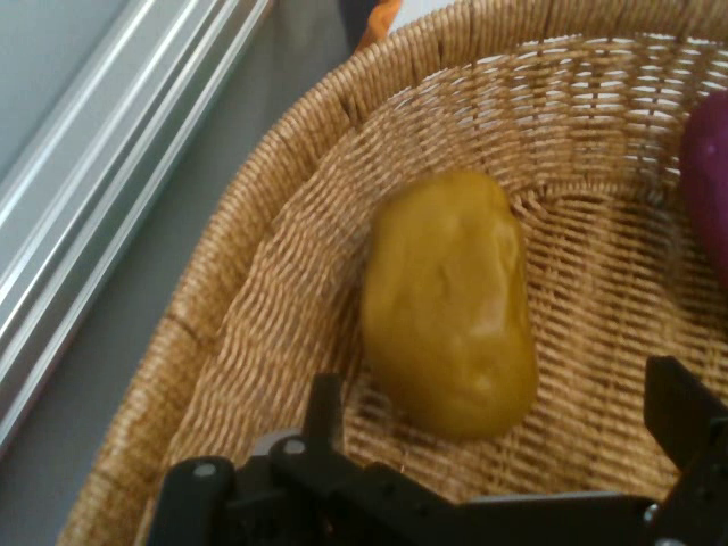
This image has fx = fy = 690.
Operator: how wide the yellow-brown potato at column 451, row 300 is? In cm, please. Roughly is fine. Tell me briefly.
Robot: To grasp the yellow-brown potato at column 451, row 300, the gripper must open about 5 cm.
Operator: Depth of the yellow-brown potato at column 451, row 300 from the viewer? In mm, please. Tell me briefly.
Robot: Measured from the camera, the yellow-brown potato at column 451, row 300 is 213 mm away.
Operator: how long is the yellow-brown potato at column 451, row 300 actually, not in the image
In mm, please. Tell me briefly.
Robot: Judging from the image, the yellow-brown potato at column 451, row 300 is about 88 mm long.
